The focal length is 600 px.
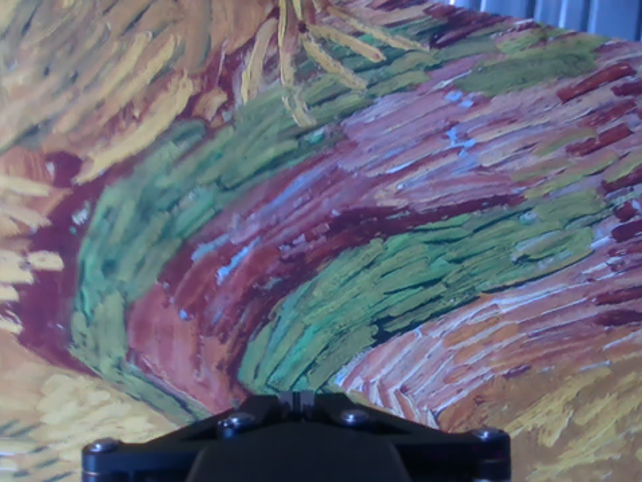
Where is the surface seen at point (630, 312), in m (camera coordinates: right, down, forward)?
(0.212, 0.049, 0.421)

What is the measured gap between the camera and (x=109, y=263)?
410 mm

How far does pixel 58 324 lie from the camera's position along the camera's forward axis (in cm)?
40.8

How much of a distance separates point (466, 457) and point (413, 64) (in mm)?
348

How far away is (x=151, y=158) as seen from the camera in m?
0.414

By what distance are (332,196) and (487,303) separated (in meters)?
0.129

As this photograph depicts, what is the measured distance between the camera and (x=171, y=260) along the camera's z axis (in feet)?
1.350

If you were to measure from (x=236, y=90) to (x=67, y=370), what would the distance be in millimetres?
222

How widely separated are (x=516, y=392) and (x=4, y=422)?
346 millimetres

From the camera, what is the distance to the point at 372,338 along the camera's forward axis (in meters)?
0.415

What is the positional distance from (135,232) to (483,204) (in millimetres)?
240

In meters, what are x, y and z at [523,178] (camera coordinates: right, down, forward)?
(0.140, -0.043, 0.422)

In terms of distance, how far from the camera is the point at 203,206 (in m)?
0.414

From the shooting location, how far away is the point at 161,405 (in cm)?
40.8

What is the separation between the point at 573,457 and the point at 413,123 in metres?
0.251

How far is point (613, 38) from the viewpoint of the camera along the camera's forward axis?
1.409ft

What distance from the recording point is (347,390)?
0.413 m

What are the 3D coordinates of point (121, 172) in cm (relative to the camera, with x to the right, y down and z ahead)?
(-13.8, -4.7, 41.3)
